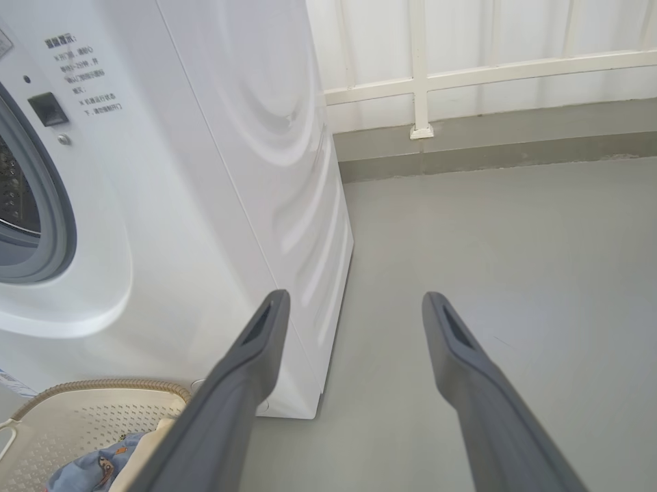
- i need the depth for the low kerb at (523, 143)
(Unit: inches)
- 35.1 in.
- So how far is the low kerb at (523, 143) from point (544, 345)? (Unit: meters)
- 0.617 m.
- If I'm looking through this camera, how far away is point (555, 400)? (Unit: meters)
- 0.432 m.
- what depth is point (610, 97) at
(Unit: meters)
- 0.971 m.
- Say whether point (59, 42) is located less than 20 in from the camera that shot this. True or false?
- True.
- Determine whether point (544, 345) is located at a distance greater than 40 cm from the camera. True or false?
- True.
